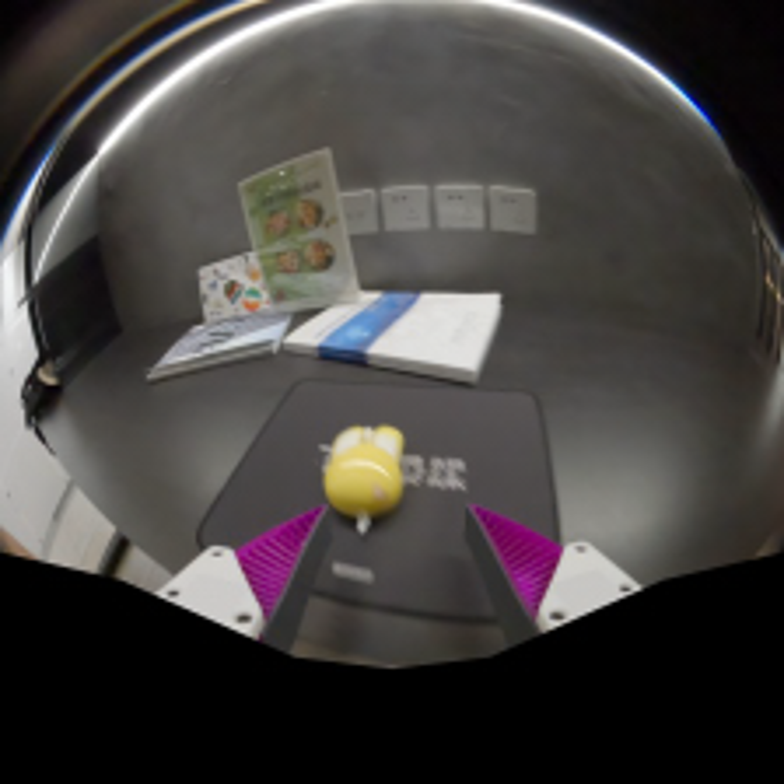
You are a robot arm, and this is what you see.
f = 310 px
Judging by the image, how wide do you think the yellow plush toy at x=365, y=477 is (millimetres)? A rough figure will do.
55
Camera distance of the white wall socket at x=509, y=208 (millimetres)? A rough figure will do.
471
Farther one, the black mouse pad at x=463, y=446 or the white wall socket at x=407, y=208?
white wall socket
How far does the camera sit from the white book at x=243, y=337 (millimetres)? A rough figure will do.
535
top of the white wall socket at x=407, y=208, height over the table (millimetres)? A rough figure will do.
228
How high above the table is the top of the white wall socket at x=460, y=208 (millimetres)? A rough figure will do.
227
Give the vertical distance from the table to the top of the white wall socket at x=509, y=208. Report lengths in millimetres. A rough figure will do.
230
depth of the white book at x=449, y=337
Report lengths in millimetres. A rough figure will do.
414
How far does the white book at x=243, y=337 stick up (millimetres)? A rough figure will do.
25
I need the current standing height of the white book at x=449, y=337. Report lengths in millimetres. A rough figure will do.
34
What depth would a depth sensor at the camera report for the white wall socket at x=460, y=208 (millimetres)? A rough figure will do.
494
